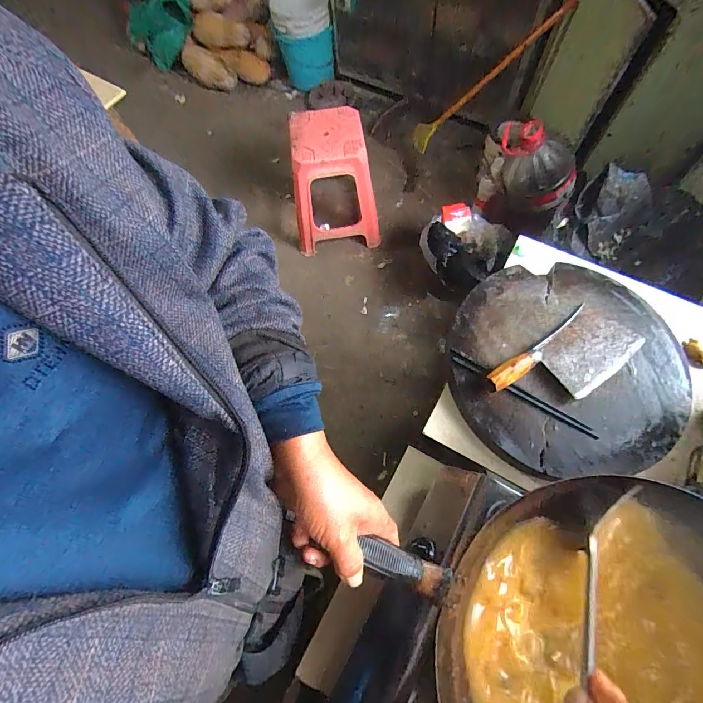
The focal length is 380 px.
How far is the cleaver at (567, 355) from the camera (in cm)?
58.4
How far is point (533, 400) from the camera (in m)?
0.574
